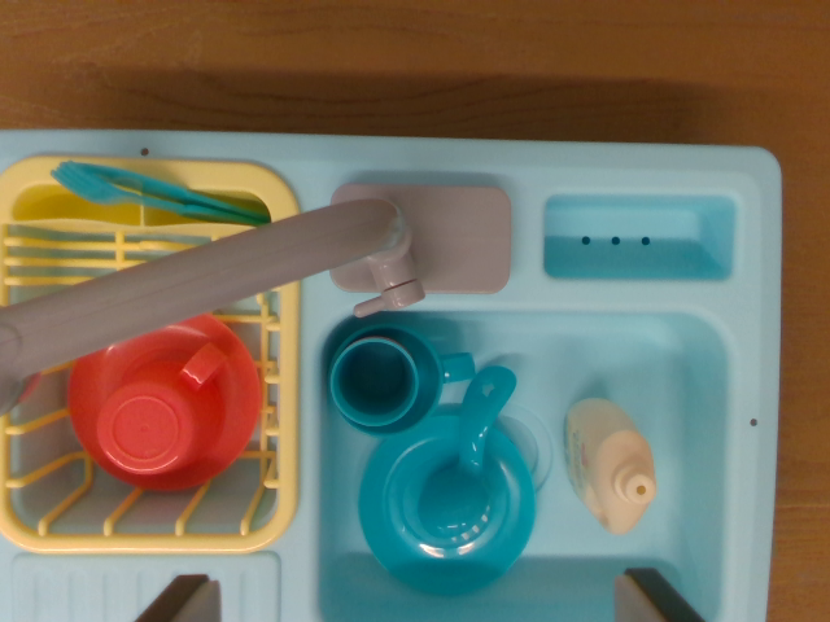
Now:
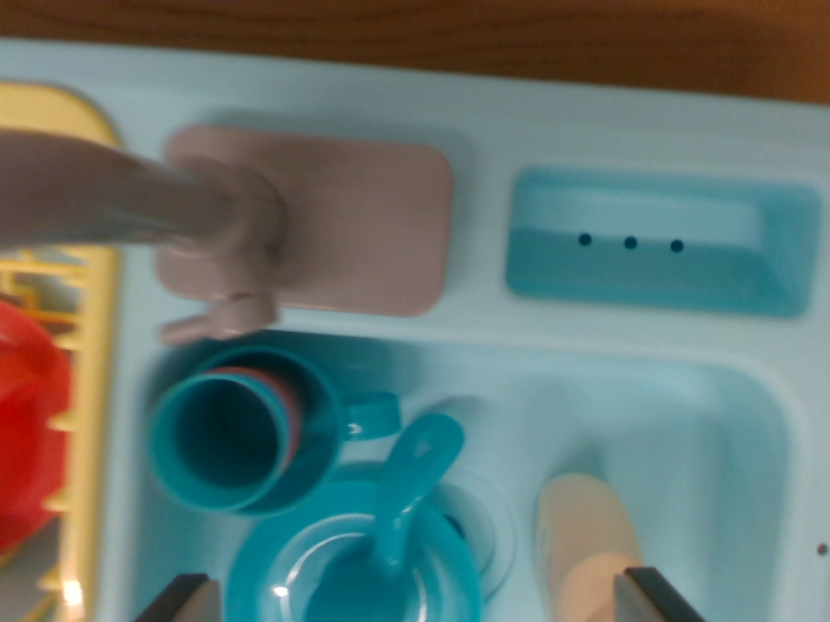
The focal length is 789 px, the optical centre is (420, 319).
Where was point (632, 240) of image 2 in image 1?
[616, 239]
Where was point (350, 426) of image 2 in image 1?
[445, 374]
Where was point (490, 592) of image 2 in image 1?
[538, 486]
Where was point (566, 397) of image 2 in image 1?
[579, 348]
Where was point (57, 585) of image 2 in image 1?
[275, 484]
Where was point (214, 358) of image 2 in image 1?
[356, 333]
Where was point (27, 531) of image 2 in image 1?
[223, 466]
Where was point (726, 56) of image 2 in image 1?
[666, 110]
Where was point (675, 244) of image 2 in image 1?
[644, 240]
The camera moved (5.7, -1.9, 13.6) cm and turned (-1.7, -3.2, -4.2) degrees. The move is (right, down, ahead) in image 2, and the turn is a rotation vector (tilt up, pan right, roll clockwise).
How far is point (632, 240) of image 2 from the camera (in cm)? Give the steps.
In image 1: (616, 239)
Lens distortion: small
Without the rotation = (616, 239) rotated by (1.7, 3.2, 4.2) degrees = (671, 230)
Shift in x = 671 - 632 = 39 px
Pixels from centre = 671 - 420 = 251 px
Depth = (focal length * move right - pixels from centre * move ahead) / shift = (789 * 5.7 - 251 * 13.6) / 39 = (4497.3 - 3413.6) / 39 = 1083.7 / 39 = 27.8 cm
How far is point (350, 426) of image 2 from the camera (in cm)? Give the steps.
In image 1: (445, 374)
Lens distortion: small
Without the rotation = (445, 374) rotated by (1.7, 3.2, 4.2) degrees = (486, 354)
Shift in x = 486 - 350 = 136 px
Pixels from centre = 486 - 420 = 66 px
Depth = (focal length * move right - pixels from centre * move ahead) / shift = (789 * 5.7 - 66 * 13.6) / 136 = (4497.3 - 897.6) / 136 = 3599.7 / 136 = 26.5 cm
